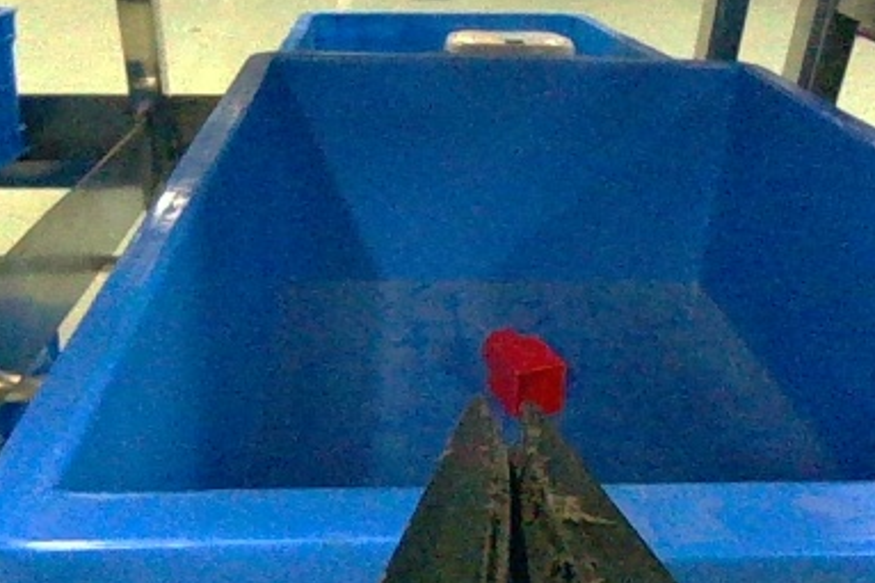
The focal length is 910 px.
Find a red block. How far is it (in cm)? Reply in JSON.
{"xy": [526, 371], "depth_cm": 52.1}
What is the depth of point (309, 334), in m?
0.603
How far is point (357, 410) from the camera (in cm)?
53.4
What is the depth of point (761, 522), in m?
0.194
